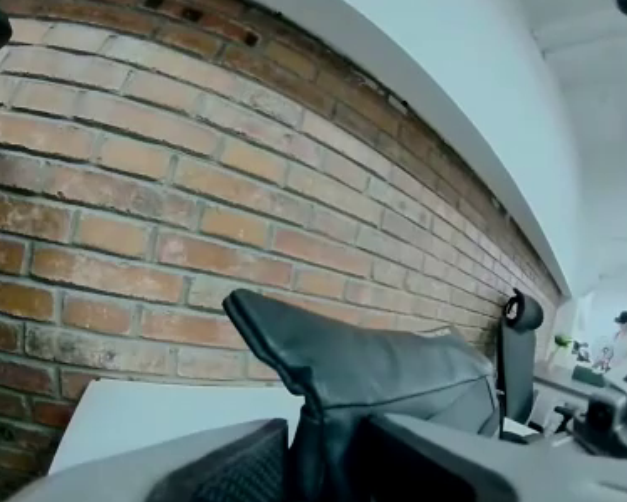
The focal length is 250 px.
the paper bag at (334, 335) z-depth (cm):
Not visible
